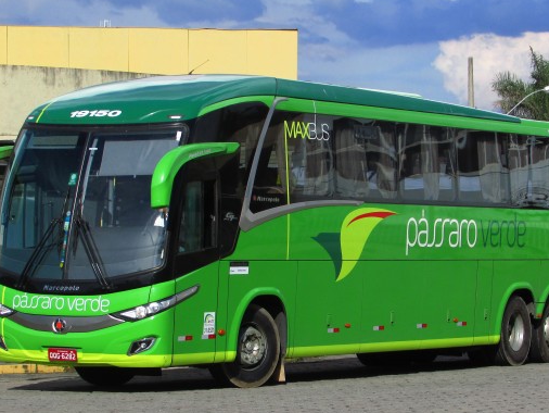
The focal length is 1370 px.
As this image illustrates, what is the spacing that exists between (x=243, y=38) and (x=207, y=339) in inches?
927

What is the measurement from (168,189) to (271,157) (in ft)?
8.46

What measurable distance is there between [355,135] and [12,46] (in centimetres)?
2410

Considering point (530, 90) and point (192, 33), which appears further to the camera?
point (530, 90)

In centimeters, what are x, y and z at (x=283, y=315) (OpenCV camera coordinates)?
(12, 138, 1733)

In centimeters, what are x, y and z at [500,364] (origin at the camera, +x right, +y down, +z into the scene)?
(369, 257, 2225)

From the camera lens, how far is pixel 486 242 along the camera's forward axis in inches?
834

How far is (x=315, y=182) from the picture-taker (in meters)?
17.6

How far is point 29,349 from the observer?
15.7m

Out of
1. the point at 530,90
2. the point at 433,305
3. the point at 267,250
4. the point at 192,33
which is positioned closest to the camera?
the point at 267,250

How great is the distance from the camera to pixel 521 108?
64.0 metres

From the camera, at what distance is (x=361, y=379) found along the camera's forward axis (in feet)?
63.3

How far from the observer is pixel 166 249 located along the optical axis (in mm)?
15397

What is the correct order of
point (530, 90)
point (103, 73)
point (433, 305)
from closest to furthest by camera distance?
point (433, 305) < point (103, 73) < point (530, 90)

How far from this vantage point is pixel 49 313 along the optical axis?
1556cm

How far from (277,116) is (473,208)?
499 cm

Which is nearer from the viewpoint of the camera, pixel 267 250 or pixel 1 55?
pixel 267 250

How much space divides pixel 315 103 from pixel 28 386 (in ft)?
17.1

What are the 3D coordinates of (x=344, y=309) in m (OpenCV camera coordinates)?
(0.94, 1.37, 18.32)

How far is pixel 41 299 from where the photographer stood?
51.3ft

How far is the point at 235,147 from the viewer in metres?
16.1

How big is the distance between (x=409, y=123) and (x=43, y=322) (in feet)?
21.6

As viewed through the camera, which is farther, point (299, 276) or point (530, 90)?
point (530, 90)
